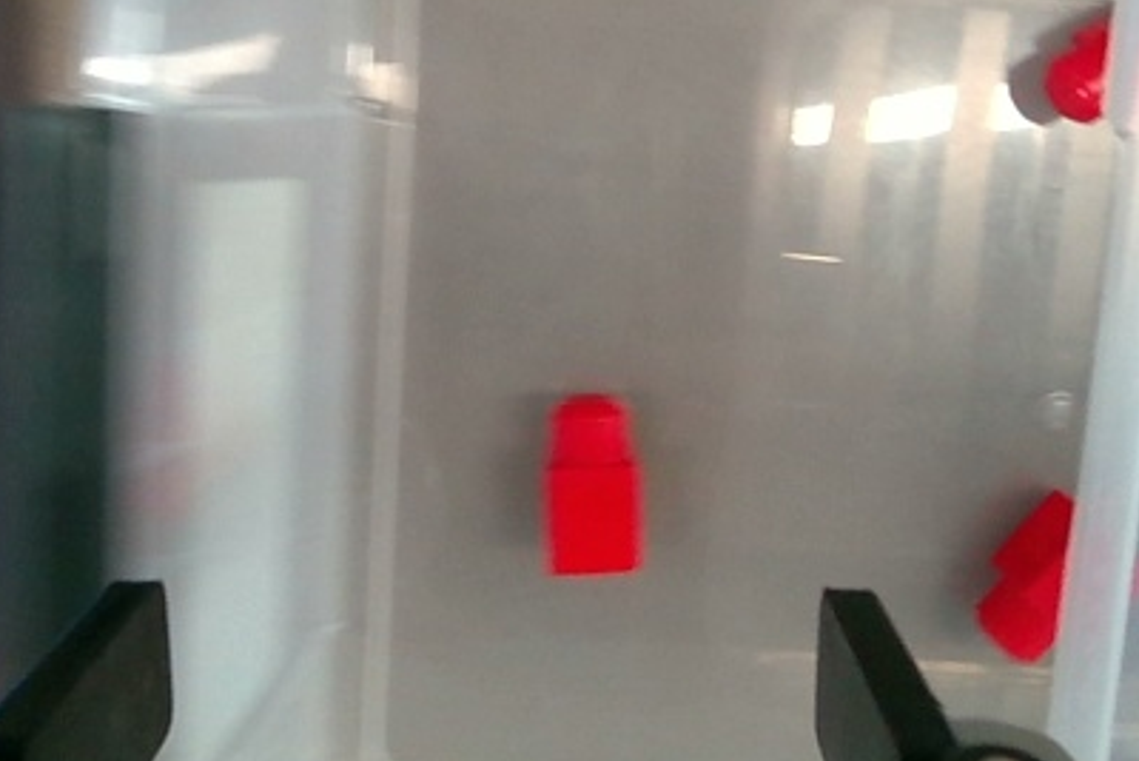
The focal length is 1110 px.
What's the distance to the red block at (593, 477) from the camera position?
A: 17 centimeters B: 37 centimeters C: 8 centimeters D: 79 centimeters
B
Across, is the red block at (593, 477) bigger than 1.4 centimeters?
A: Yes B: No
A
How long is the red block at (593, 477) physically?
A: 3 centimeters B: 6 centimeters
B
